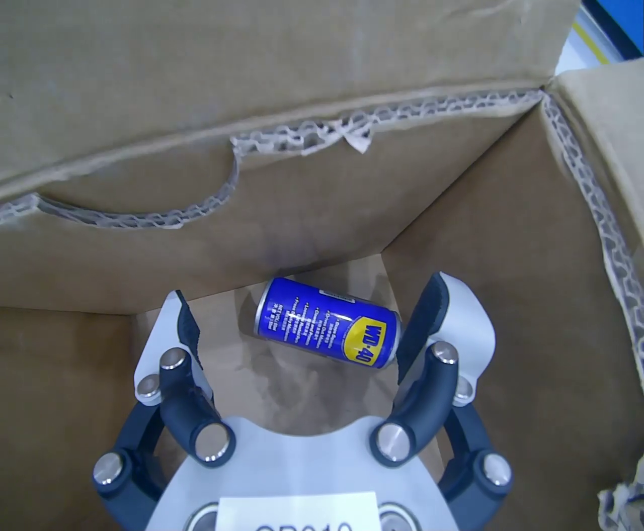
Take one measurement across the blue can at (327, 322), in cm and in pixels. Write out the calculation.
Real size ≈ 4.0 cm
Edge pixels: (319, 354), (335, 295)
Apparent size = sqrt((335 - 319)^2 + (354 - 295)^2) = 61 px
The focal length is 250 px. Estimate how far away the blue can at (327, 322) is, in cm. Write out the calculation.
Depth = focal length * real size / apparent size = 250 * 4.0 / 61 = 16.4 cm
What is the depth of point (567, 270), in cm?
7.5
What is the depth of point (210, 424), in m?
0.059
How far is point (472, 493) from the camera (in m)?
0.060
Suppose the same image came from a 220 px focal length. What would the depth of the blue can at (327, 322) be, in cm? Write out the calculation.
Depth = focal length * real size / apparent size = 220 * 4.0 / 61 = 14.4 cm
